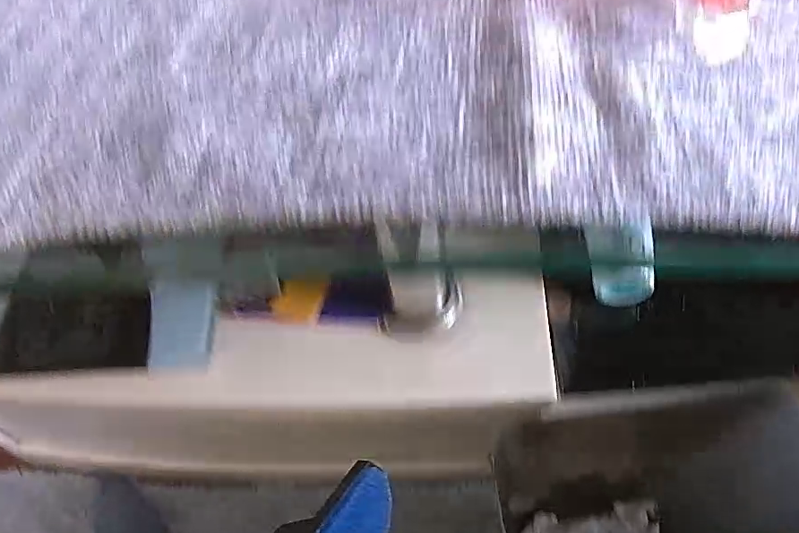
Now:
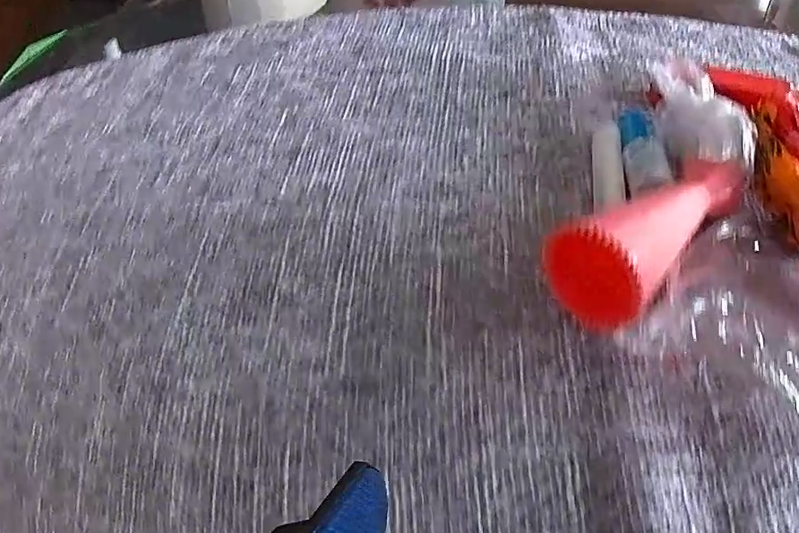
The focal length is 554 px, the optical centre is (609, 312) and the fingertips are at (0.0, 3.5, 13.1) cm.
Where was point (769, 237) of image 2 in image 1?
out of view
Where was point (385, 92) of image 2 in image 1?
out of view
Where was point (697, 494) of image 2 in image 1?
[569, 46]
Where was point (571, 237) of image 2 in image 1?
out of view
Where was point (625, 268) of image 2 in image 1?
out of view
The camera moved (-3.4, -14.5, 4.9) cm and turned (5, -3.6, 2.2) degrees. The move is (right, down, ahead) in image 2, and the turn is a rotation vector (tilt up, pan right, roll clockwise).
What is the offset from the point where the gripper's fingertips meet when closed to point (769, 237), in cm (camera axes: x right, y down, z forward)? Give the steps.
In image 1: out of view, so can't triangulate
Estimated depth ≈ 22.4 cm
Right of the camera ≈ 6.7 cm
Down from the camera ≈ -3.1 cm
Offset = (right, down, depth) - fingertips = (6.7, -3.1, 22.4) - (0.0, 3.5, 13.1) = (6.7, -6.6, 9.3) cm
If I closed now, would that point be between the fingertips? no
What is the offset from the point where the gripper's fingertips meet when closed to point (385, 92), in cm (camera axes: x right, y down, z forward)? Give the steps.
In image 1: out of view, so can't triangulate
Estimated depth ≈ 25.2 cm
Right of the camera ≈ -11.5 cm
Down from the camera ≈ -11.3 cm
Offset = (right, down, depth) - fingertips = (-11.5, -11.3, 25.2) - (0.0, 3.5, 13.1) = (-11.5, -14.8, 12.1) cm
If I closed now, would that point be between the fingertips? no
